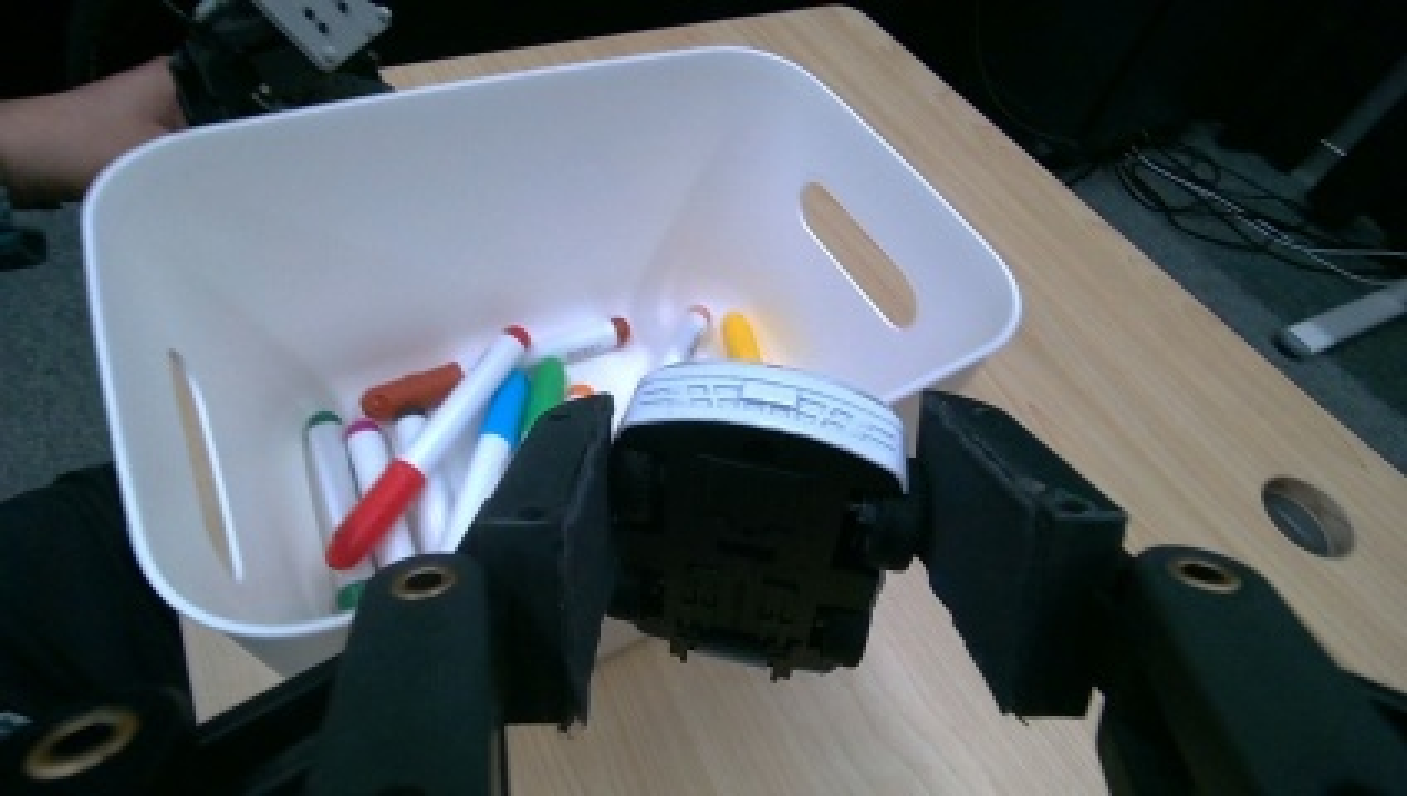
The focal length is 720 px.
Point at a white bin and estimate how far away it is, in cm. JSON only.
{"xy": [323, 243], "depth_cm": 27.5}
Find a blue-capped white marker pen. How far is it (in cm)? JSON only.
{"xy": [499, 426], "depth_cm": 32.2}
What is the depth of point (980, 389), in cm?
40.8
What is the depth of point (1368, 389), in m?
1.377
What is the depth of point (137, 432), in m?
0.172
